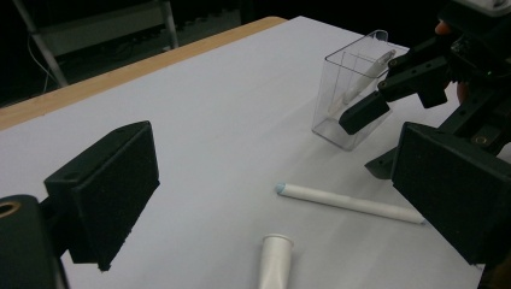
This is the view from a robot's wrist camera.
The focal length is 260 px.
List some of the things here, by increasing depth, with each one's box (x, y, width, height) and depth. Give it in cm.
- white marker: [258, 234, 36, 55], 20.8 cm
- clear plastic pen holder: [312, 30, 94, 121], 27.0 cm
- white marker: [276, 183, 149, 41], 27.2 cm

